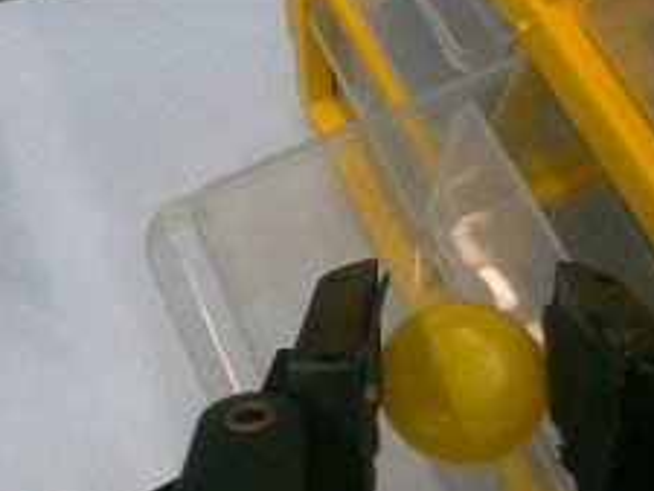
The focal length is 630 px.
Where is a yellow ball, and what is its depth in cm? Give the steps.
Location: (463, 384)
Edge pixels: (463, 300), (463, 463)
Apparent size = 463 - 300 = 163 px
Actual size ≈ 2.2 cm
Depth = focal length · actual size / apparent size = 630 · 2.2 / 163 = 8.5 cm
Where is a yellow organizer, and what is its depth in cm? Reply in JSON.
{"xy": [646, 167], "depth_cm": 12.8}
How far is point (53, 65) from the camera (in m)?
0.359
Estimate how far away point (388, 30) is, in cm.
23.1
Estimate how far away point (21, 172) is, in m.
0.335
